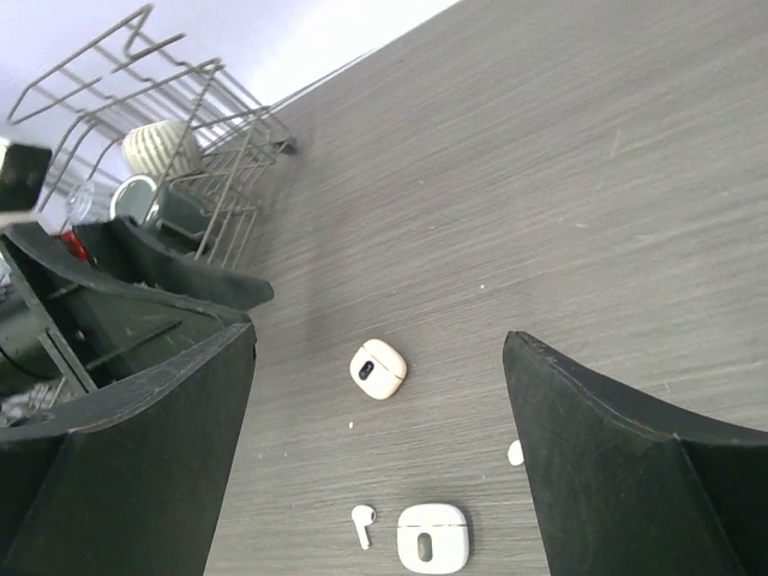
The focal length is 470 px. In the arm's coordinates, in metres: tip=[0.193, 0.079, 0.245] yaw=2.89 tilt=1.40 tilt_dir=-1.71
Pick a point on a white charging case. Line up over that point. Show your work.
White charging case: at (433, 533)
Where the gripper would land: (566, 452)
Gap right in the picture: about -0.093 m
Gap up in the picture: about -0.051 m
Picture right, in the arm's axes = (cos(yaw), sin(yaw)) = (cos(2.89), sin(2.89)) = (-0.969, 0.249)
Picture up, in the arm's axes = (-sin(yaw), cos(yaw)) = (-0.249, -0.969)
Move = gap right * picture right + gap up * picture up = -0.093 * (-0.969, 0.249) + (-0.051) * (-0.249, -0.969) = (0.103, 0.026) m
Target = tip + move = (0.193, 0.079) + (0.103, 0.026) = (0.296, 0.105) m
Length of the move = sqrt(0.103^2 + 0.026^2) = 0.106 m
Lined up before moving (within 0.02 m)? 0.106 >= 0.02, so no
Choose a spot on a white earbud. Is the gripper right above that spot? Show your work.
White earbud: at (364, 515)
Where the gripper would land: (566, 452)
Gap right in the picture: about -0.163 m
Gap up in the picture: about -0.038 m
Picture right, in the arm's axes = (cos(yaw), sin(yaw)) = (cos(2.89), sin(2.89)) = (-0.969, 0.249)
Picture up, in the arm's axes = (-sin(yaw), cos(yaw)) = (-0.249, -0.969)
Move = gap right * picture right + gap up * picture up = -0.163 * (-0.969, 0.249) + (-0.038) * (-0.249, -0.969) = (0.167, -0.004) m
Target = tip + move = (0.193, 0.079) + (0.167, -0.004) = (0.360, 0.075) m
Length of the move = sqrt(0.167^2 + (-0.004)^2) = 0.167 m
Lined up (within 0.02 m)? 0.167 >= 0.02, so no
